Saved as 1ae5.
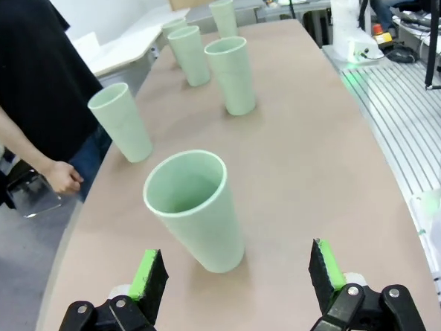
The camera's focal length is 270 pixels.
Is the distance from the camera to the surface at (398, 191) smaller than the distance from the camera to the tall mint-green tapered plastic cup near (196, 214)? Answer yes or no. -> no
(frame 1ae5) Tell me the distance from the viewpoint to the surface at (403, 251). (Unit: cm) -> 29.4
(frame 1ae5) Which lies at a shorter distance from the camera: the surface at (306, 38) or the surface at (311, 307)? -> surface at (311, 307)
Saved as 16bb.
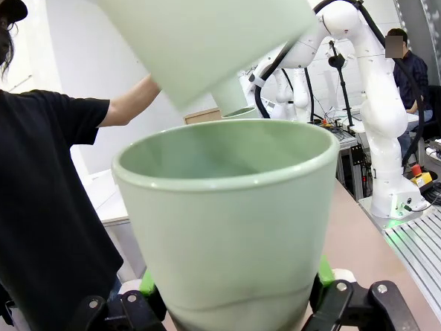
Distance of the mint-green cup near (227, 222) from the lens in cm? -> 6.7
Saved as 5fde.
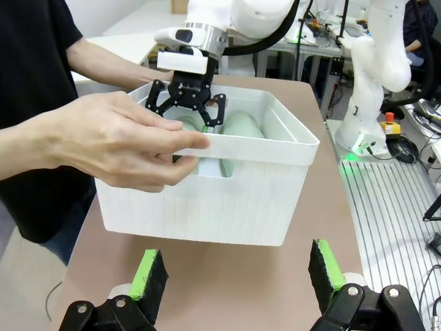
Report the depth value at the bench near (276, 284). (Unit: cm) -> 45.9
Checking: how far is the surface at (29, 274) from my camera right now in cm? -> 129.5
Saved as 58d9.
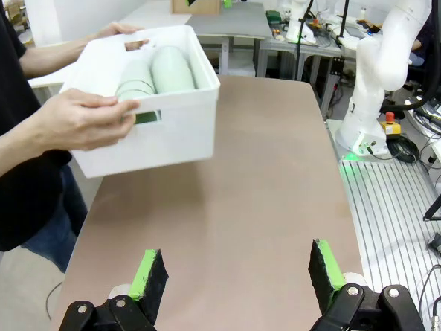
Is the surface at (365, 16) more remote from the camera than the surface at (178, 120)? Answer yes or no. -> yes
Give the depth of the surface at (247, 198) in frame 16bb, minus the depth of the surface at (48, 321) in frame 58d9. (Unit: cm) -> -103.8
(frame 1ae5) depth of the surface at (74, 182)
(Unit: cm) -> 73.0
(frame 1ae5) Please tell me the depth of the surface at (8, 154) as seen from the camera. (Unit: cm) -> 196.4
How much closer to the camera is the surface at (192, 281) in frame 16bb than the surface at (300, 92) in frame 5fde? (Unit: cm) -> 87.5
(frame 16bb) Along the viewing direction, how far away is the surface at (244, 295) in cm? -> 8.1
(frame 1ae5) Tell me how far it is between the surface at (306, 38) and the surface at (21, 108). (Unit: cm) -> 94.7
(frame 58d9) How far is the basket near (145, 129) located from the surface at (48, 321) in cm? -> 144.1
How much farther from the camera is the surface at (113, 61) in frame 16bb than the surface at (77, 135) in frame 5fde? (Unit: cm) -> 240.1
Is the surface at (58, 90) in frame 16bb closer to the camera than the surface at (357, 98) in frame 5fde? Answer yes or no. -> no
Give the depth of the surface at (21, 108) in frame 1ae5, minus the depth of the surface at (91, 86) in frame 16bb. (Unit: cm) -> -152.3
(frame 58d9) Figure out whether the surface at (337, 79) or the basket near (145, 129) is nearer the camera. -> basket near (145, 129)
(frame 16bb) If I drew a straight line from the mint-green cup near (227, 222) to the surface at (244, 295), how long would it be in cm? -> 3.2
